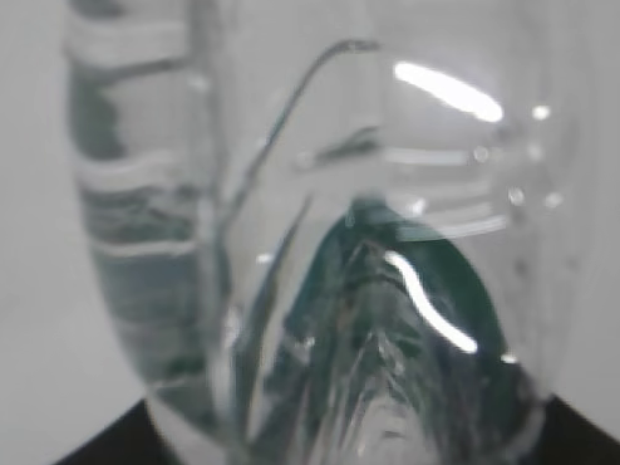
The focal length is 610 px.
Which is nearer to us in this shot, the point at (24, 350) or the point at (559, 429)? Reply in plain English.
In the depth comparison of the point at (24, 350) and the point at (559, 429), the closer one is the point at (559, 429).
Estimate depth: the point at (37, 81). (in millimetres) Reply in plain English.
The camera is separated from the point at (37, 81) by 297 millimetres.
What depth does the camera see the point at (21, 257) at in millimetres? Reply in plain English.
The range from the camera to the point at (21, 257) is 297 millimetres.
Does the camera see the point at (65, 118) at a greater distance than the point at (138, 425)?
yes
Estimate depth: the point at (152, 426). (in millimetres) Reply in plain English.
The range from the camera to the point at (152, 426) is 82 millimetres.
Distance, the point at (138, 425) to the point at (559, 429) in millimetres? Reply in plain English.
Measured point to point, the point at (138, 425) and the point at (559, 429) are 53 millimetres apart.
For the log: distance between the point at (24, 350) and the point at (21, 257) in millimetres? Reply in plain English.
The estimated distance from the point at (21, 257) to the point at (24, 350) is 45 millimetres.
